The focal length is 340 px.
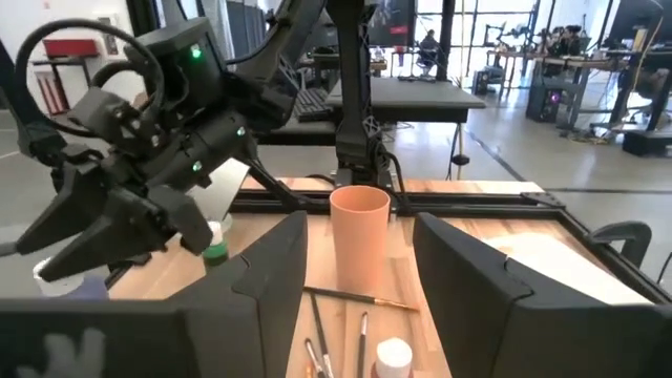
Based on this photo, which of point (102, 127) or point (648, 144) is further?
point (648, 144)

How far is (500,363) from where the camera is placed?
62mm

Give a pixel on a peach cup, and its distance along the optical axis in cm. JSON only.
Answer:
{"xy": [359, 238], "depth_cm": 42.4}

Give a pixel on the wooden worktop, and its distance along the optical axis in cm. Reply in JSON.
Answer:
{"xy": [425, 332], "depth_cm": 40.1}

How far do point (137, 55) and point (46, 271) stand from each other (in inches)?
6.85

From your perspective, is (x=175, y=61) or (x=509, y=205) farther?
(x=509, y=205)

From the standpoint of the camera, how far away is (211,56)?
0.997ft

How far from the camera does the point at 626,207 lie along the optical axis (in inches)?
97.71

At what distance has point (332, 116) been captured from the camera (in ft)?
3.431

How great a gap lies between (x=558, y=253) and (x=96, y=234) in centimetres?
48.0

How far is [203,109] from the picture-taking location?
0.319 meters

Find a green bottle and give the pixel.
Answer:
(215,252)

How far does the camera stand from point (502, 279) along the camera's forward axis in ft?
0.211

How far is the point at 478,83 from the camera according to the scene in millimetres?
5139

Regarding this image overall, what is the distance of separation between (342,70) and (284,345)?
527 mm

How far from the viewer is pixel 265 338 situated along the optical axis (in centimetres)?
6.5

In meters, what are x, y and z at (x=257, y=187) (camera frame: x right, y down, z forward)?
(-0.164, -0.006, 0.740)

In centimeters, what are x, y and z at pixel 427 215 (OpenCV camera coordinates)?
(2.8, 0.8, 10.0)

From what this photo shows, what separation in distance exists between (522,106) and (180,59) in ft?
19.250
